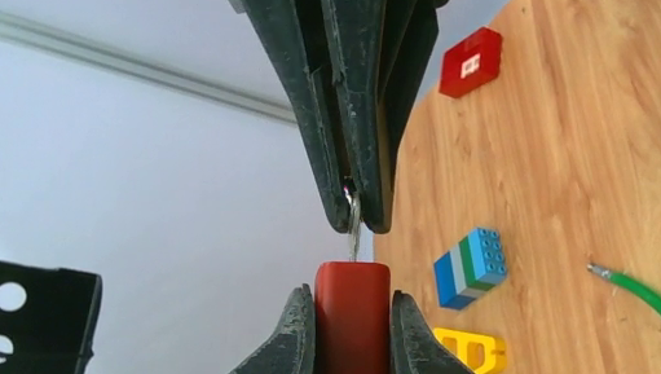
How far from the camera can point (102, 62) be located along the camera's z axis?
0.95 m

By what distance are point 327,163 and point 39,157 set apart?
2.651 feet

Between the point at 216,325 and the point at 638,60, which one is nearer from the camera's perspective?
the point at 638,60

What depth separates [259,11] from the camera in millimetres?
146

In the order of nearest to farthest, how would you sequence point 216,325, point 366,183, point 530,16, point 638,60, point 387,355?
point 387,355
point 366,183
point 638,60
point 530,16
point 216,325

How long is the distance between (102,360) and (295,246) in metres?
0.34

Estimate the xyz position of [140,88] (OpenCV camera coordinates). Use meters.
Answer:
(-0.316, -0.162, 0.971)

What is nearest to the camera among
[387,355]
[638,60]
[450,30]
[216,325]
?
[387,355]

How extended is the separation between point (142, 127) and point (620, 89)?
0.71 metres

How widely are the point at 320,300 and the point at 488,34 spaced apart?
70.9 cm

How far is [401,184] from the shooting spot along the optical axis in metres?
0.94

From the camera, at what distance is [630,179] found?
508 millimetres

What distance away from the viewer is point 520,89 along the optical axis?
2.301ft

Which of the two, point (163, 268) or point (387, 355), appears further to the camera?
point (163, 268)

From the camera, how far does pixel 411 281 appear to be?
830mm

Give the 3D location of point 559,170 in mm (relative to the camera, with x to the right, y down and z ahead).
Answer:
(251, -18, 601)

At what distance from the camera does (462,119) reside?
81.2cm

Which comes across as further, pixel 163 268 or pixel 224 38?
pixel 224 38

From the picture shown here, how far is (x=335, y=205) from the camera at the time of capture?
15.8cm

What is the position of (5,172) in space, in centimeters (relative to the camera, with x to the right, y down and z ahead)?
(-45.5, -1.8, 81.4)

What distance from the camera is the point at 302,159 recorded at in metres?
1.04

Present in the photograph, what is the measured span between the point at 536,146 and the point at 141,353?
1.910ft
